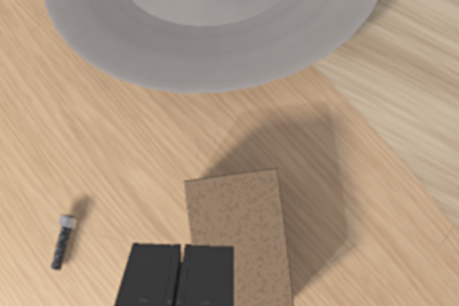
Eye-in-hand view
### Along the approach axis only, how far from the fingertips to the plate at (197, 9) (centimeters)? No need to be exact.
about 19cm

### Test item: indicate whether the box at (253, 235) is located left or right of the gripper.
right

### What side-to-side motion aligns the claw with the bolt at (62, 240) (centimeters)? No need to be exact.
left by 9cm

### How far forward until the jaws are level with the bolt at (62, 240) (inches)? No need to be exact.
about 4in

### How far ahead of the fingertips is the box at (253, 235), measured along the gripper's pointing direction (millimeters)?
about 86mm

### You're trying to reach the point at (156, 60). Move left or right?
left

